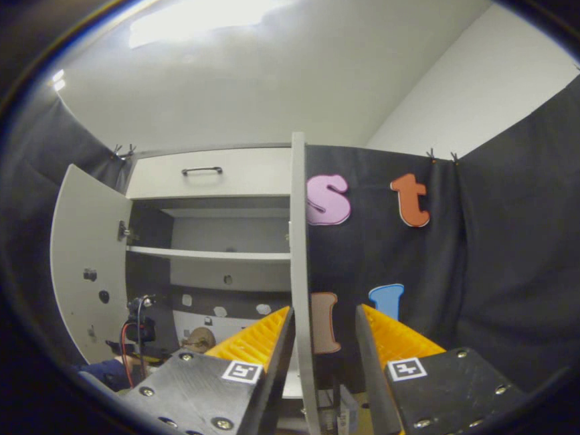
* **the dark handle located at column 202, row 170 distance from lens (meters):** 0.510
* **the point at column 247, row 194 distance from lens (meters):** 0.484
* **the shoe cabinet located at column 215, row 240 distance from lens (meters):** 0.725
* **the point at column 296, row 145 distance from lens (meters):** 0.248
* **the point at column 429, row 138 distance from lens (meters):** 1.300
